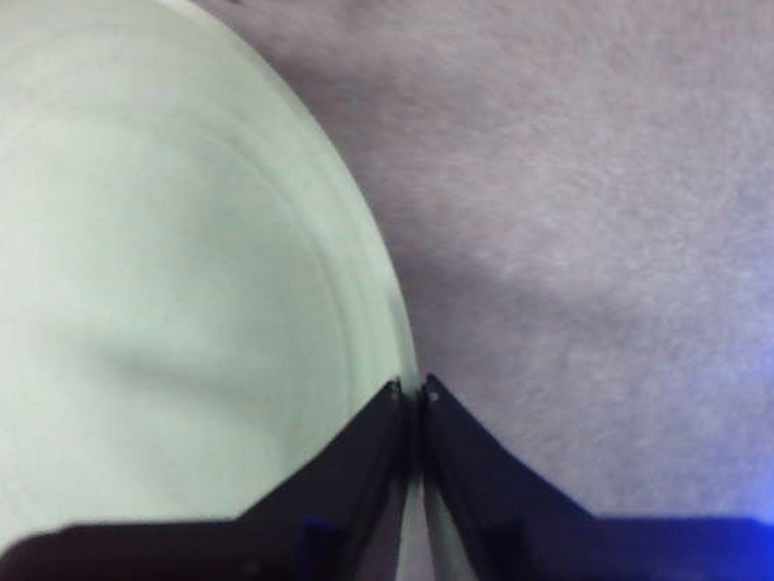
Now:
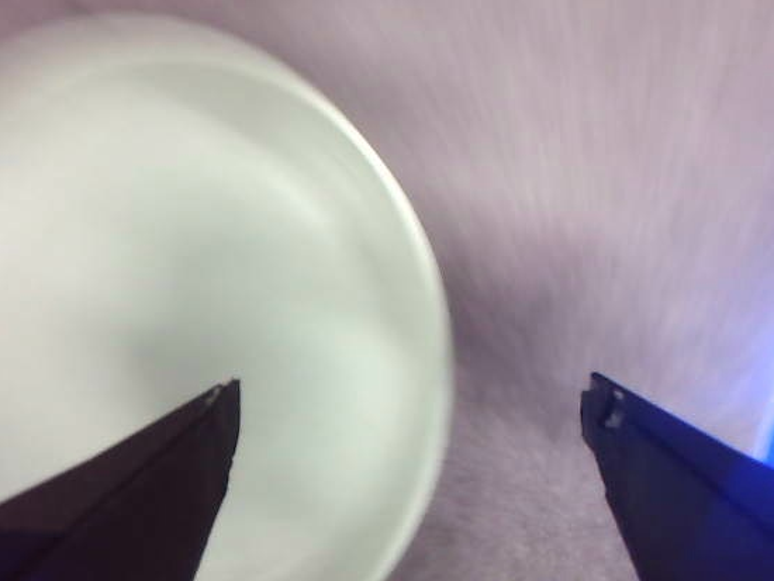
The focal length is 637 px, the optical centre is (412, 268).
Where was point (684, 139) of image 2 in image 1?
[746, 108]
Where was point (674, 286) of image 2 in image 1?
[744, 244]
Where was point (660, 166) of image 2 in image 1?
[724, 134]
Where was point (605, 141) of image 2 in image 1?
[670, 115]
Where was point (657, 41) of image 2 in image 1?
[715, 18]
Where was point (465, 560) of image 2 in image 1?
hidden
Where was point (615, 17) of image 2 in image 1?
[673, 0]
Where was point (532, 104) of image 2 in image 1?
[599, 86]
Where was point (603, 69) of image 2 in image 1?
[664, 49]
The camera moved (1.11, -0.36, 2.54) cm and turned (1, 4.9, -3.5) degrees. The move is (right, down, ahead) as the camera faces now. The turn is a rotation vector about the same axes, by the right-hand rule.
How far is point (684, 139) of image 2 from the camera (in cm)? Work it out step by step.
Match in image 1: (746, 108)
Lens distortion: small
Corrected for the turn = (746, 108) rotated by (-1, -4.9, 3.5) degrees = (687, 144)
Disparity in y = 144 - 139 = 5 px, too small to triangulate
Depth ≈ 19.6 cm
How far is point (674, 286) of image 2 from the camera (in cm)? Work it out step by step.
Match in image 1: (744, 244)
Lens distortion: small
Corrected for the turn = (744, 244) rotated by (-1, -4.9, 3.5) degrees = (678, 274)
Disparity in y = 274 - 286 = -12 px
Pixels from centre = 274 - 268 = 6 px
Depth = (focal length × move down - pixels from centre × move ahead) / disparity = (637 × (-0.36) - 6 × 2.54) / (-12) = (-229.32 - 15.24) / (-12) = -244.56 / (-12) = 20.4 cm
